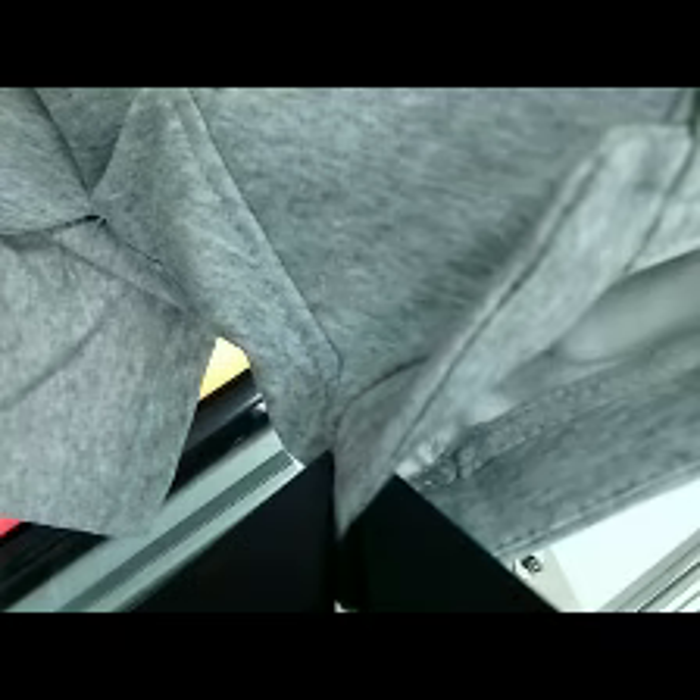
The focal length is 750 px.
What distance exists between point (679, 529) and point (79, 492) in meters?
0.339

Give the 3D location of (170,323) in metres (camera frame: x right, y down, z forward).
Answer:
(-0.064, -0.016, 0.310)

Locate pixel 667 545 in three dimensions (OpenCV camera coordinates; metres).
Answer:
(0.201, 0.109, 0.444)

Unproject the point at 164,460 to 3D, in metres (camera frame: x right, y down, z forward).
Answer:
(-0.070, 0.043, 0.325)

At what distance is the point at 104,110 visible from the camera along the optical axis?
251mm

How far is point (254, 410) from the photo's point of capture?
346 mm

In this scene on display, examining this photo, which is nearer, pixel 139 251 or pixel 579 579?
pixel 139 251

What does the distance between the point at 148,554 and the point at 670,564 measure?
1.003 feet

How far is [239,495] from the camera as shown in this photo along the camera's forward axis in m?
0.353

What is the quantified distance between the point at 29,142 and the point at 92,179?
0.024m

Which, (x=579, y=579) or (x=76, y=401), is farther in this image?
(x=579, y=579)

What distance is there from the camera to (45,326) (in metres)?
0.278

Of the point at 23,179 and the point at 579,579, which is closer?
the point at 23,179

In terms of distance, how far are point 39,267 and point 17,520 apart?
118 mm

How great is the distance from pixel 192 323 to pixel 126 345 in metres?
0.028

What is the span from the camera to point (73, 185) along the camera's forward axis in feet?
0.854

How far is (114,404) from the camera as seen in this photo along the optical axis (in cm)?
31.4

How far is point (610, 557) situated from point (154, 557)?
10.21 inches

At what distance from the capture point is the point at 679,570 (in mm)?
449

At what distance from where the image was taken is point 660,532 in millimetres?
439

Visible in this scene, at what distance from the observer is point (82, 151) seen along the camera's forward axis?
0.256m
